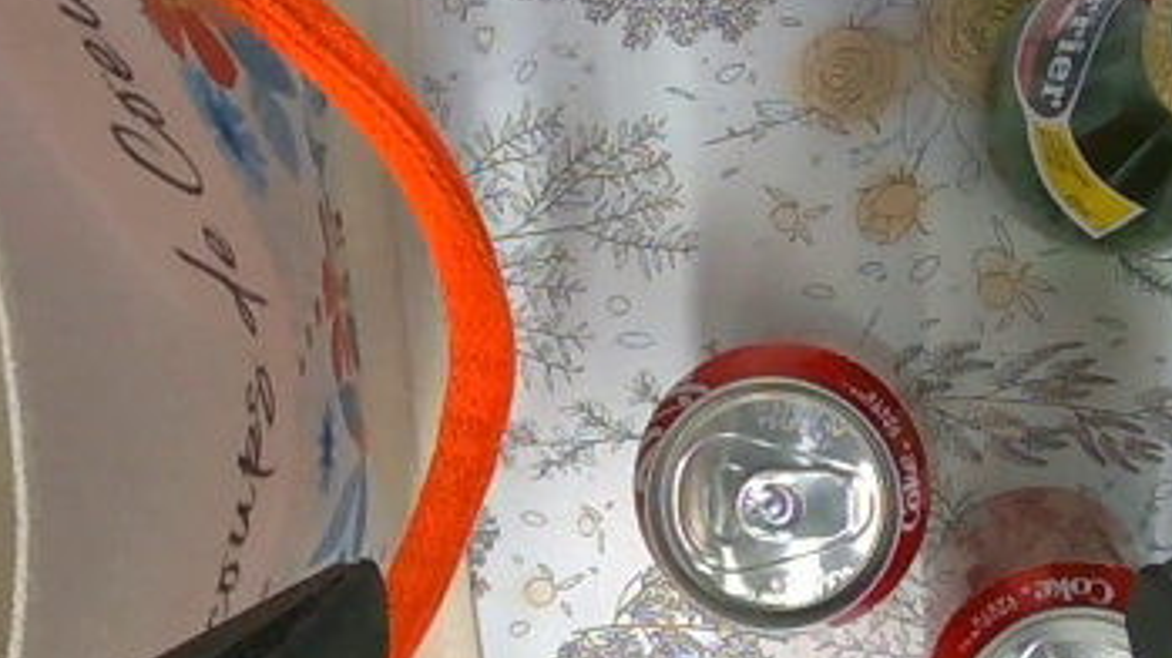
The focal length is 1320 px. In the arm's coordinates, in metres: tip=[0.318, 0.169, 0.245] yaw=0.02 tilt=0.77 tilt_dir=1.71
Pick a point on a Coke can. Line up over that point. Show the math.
Coke can: at (777, 471)
Going straight down, the gripper lands at: (835, 441)
Offset right in the picture ~ -0.012 m
Offset up in the picture ~ -0.006 m
Picture right, in the arm's axes = (cos(yaw), sin(yaw)) = (cos(0.02), sin(0.02)) = (1.000, 0.020)
Picture up, in the arm's axes = (-sin(yaw), cos(yaw)) = (-0.020, 1.000)
Move = offset right * picture right + offset up * picture up = -0.012 * (1.000, 0.020) + (-0.006) * (-0.020, 1.000) = (-0.012, -0.006) m
Target = tip + move = (0.318, 0.169) + (-0.012, -0.006) = (0.306, 0.163) m
Length of the move = sqrt((-0.012)**2 + (-0.006)**2) = 0.013 m
Lined up to begin with (within 0.02 m)? 0.013 < 0.02, so yes
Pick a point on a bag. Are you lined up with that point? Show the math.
Bag: at (136, 404)
Going straight down, the gripper lands at: (835, 441)
Offset right in the picture ~ -0.093 m
Offset up in the picture ~ 0.017 m
Picture right, in the arm's axes = (cos(yaw), sin(yaw)) = (cos(0.02), sin(0.02)) = (1.000, 0.020)
Picture up, in the arm's axes = (-sin(yaw), cos(yaw)) = (-0.020, 1.000)
Move = offset right * picture right + offset up * picture up = -0.093 * (1.000, 0.020) + 0.017 * (-0.020, 1.000) = (-0.093, 0.015) m
Target = tip + move = (0.318, 0.169) + (-0.093, 0.015) = (0.225, 0.184) m
Length of the move = sqrt((-0.093)**2 + 0.015**2) = 0.094 m
Lined up (within 0.02 m)? 0.094 >= 0.02, so no
